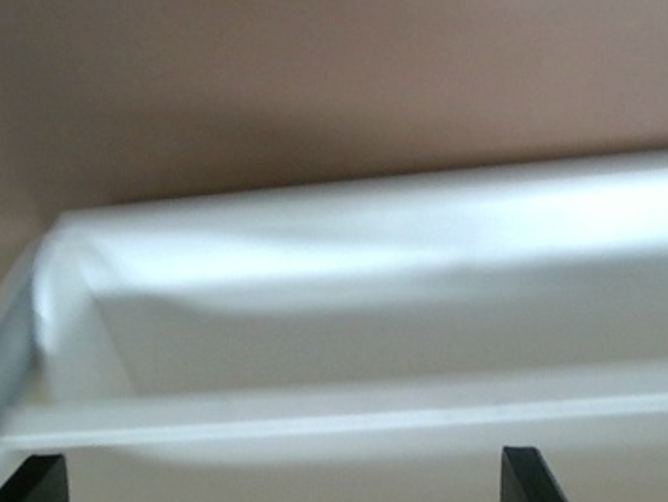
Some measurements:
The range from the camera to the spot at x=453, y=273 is 25 centimeters.
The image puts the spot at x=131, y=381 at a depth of 28 centimeters.
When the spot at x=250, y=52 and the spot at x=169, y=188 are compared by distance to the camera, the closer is the spot at x=250, y=52.
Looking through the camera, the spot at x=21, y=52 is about 23 centimeters away.
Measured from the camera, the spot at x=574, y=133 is 24 centimeters away.
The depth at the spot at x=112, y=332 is 27 centimeters.
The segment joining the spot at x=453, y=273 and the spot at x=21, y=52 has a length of 16 centimeters.
